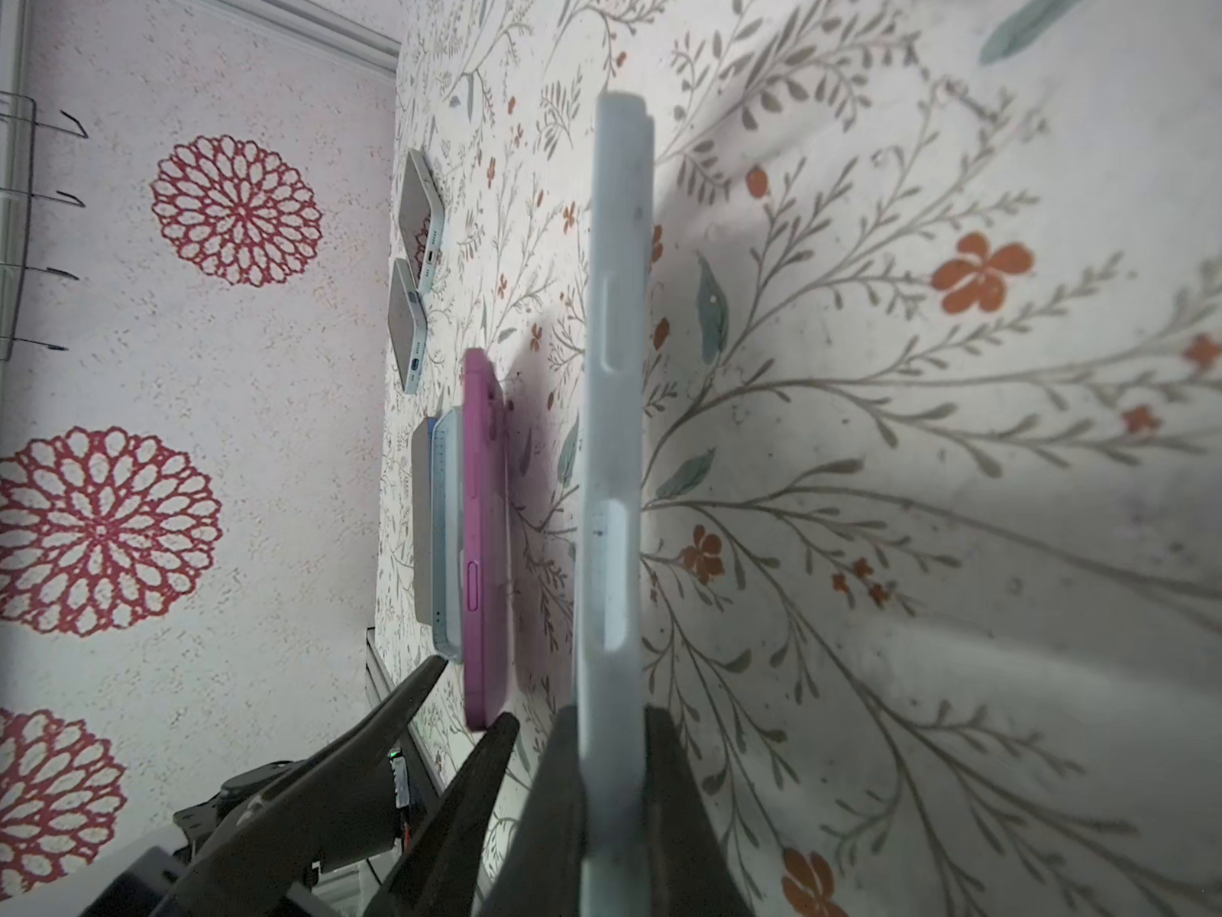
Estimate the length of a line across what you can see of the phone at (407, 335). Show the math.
Real span: about 13.0 cm
Edges: (407, 264), (407, 393)
Span in pixels = 393 - 264 = 129 px
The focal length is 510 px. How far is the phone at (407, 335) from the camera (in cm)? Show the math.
Depth = focal length * real span / span in pixels = 510 * 13.0 / 129 = 51.4 cm
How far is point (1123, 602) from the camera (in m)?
0.072
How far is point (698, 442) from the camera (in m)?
0.148
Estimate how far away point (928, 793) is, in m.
0.093
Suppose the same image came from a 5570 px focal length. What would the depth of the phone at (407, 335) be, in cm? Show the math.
Depth = focal length * real span / span in pixels = 5570 * 13.0 / 129 = 561.3 cm
